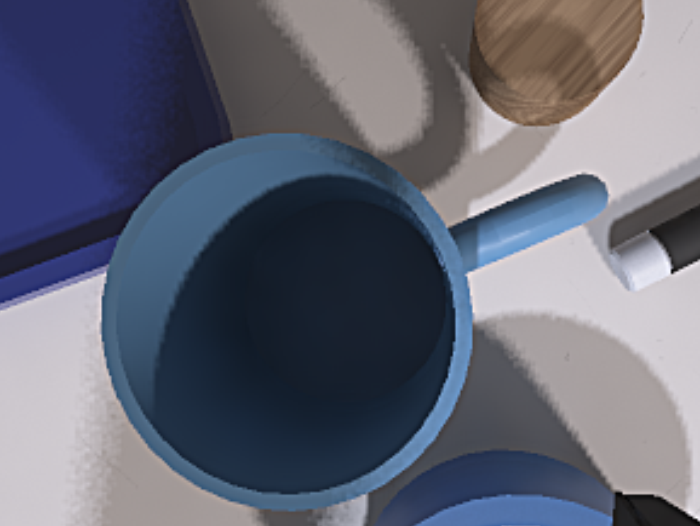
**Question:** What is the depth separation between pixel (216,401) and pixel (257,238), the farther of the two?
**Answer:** 5 centimeters

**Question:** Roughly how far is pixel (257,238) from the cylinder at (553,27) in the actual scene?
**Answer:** 10 centimeters

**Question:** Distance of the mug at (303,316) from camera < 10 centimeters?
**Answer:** nope

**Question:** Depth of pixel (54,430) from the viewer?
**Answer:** 25 centimeters

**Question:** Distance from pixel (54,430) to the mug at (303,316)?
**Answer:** 9 centimeters

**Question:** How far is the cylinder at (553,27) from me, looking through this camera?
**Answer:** 20 centimeters

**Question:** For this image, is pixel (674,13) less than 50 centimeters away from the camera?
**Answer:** yep

